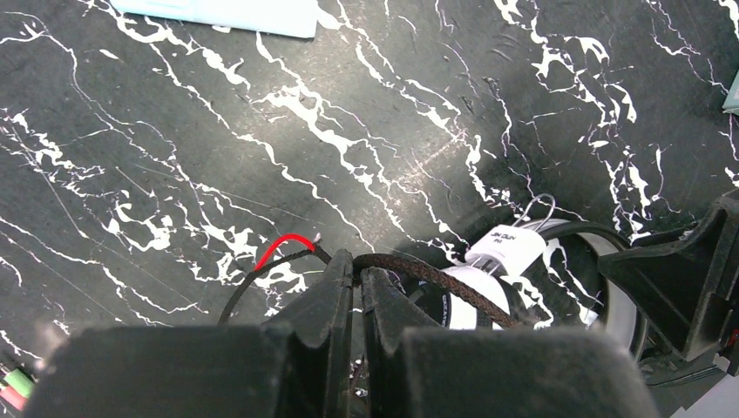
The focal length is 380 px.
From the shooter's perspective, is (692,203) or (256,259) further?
(692,203)

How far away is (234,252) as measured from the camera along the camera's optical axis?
0.861 ft

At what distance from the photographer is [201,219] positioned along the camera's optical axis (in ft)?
0.836

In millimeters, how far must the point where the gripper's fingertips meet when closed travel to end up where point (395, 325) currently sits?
73

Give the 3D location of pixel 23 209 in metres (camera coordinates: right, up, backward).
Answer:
(-0.216, 0.002, -0.237)

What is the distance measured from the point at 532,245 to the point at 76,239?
297 millimetres

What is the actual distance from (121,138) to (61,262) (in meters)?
0.093

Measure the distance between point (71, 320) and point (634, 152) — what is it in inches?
17.04

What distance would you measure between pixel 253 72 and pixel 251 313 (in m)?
0.166

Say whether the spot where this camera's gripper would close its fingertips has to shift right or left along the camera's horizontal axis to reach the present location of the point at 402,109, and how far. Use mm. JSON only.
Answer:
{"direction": "right", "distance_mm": 30}

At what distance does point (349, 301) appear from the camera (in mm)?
97

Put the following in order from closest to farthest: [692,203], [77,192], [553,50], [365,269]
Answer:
[365,269], [77,192], [553,50], [692,203]

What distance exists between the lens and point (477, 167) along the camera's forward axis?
0.277 meters

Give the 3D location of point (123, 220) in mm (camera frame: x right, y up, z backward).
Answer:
(-159, -5, -248)

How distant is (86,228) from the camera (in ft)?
0.803

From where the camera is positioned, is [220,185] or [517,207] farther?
[517,207]

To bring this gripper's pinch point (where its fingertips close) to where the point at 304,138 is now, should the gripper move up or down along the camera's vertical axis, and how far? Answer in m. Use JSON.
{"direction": "up", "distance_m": 0.068}

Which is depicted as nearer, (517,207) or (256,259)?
(256,259)

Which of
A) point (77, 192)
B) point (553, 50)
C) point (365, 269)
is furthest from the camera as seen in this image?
point (553, 50)

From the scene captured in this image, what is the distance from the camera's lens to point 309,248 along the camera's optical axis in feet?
0.885

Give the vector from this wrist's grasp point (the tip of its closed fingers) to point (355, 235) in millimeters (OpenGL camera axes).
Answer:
(-3, 1, -124)

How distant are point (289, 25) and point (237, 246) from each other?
0.149 meters

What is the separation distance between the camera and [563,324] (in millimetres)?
315

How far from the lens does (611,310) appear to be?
31.4 cm

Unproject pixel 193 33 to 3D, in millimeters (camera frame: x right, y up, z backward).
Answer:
(-105, 111, -232)

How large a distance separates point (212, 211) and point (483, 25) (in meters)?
0.224

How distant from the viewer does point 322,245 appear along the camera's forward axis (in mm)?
271
